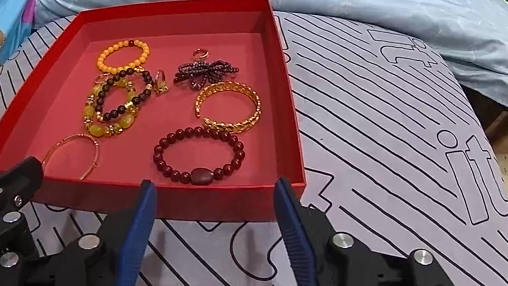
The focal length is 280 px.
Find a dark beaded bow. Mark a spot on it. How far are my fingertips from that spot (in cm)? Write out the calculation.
Where the fingertips would meet: pixel (216, 195), depth: about 12.9 cm
Dark beaded bow: pixel (201, 74), depth: about 27.7 cm
Ahead = object depth - fingertip depth = 27.7 - 12.9 = 14.8 cm
Right of the fingertips: about -1.3 cm
Down from the fingertips: about -7.8 cm
Total distance = sqrt(ahead^2 + right^2 + down^2) = sqrt(14.8^2 + (-1.3)^2 + (-7.8)^2) = 16.8 cm
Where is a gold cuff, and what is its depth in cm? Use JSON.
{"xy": [221, 87], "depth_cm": 27.2}
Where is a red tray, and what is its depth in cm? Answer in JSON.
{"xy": [239, 33], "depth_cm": 34.2}
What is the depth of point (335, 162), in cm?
21.1
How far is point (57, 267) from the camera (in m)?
0.065
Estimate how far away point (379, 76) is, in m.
0.279
